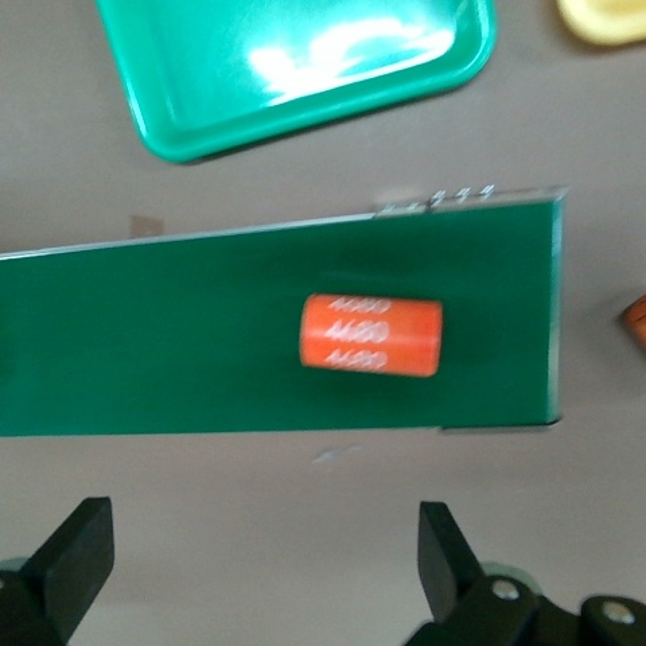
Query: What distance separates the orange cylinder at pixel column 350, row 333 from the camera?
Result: It's 31.8 centimetres away.
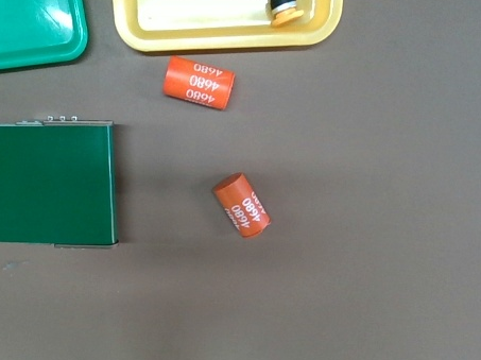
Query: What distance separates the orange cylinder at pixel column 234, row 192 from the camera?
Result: It's 53.5 centimetres away.
